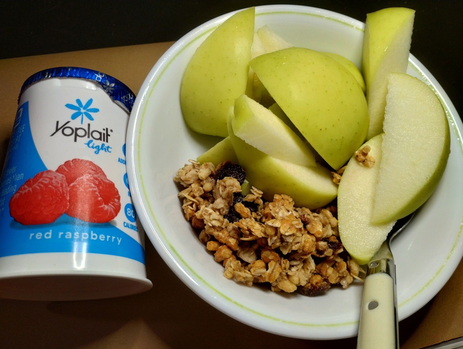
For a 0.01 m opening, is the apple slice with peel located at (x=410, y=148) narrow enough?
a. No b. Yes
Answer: a.
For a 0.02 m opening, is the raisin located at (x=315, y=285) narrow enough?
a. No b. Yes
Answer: b.
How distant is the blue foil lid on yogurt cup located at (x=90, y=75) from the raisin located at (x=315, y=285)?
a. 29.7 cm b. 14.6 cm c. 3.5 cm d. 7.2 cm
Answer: b.
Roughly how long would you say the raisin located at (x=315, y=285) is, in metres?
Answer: 0.014 m
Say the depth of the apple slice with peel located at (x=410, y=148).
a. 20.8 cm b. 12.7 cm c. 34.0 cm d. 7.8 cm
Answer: a.
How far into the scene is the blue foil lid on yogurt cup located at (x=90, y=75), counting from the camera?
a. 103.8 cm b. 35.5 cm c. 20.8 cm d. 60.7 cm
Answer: c.
